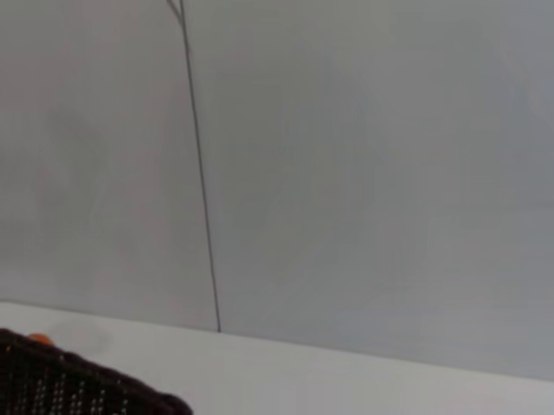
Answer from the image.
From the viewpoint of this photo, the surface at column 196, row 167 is 23.3 in away.
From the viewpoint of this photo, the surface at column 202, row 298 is 25.1 in away.
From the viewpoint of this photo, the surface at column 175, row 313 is 26.1 in away.
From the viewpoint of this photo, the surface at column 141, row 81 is 23.3 in away.
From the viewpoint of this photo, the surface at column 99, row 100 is 24.6 in away.
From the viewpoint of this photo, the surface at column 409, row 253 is 20.2 in away.
